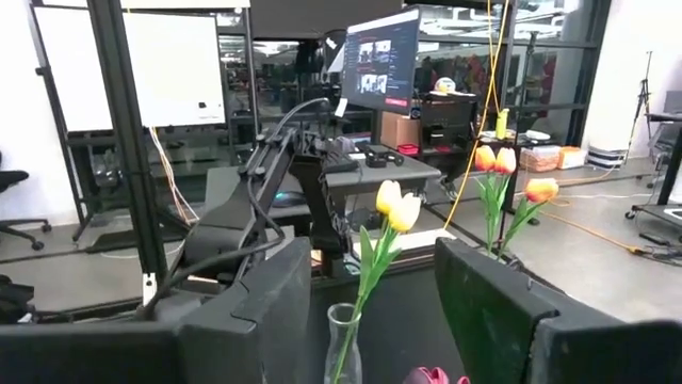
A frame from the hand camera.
Q1. Could you estimate how far the spot at pixel <36, 142> is from the camera? Report lengths in meters. Use a full sentence.
A1. Looking through the camera, the spot at pixel <36, 142> is about 2.74 meters away.

Q2. Please tell me the depth of the spot at pixel <26, 127> as seen from the camera. Report lengths in meters. Use a full sentence.
A2. Seen from the camera, the spot at pixel <26, 127> lies at a depth of 2.69 meters.

Q3. The spot at pixel <382, 256> is how far from the camera? Report lengths in meters. Use a full sentence.
A3. The spot at pixel <382, 256> sits 0.46 meters from the camera.

Q4. Along the viewing direction, how far away is the spot at pixel <25, 162>? Report lengths in meters. Use a full sentence.
A4. As far as I can tell, the spot at pixel <25, 162> is 2.76 meters from the camera.

